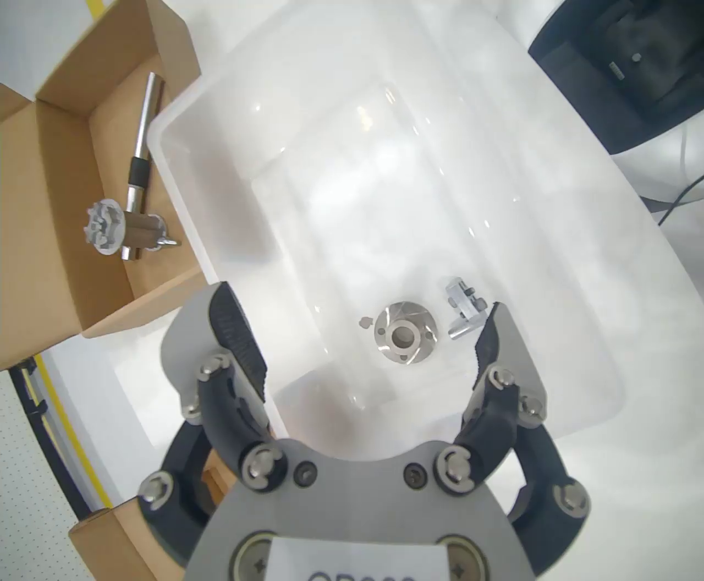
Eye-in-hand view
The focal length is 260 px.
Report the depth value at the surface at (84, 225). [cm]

31 cm

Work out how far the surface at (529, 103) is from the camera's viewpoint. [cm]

20 cm

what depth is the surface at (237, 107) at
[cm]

23 cm

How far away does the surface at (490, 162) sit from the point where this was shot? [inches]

8 in

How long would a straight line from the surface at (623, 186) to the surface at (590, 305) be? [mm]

97 mm

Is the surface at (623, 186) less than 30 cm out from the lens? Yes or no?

Yes

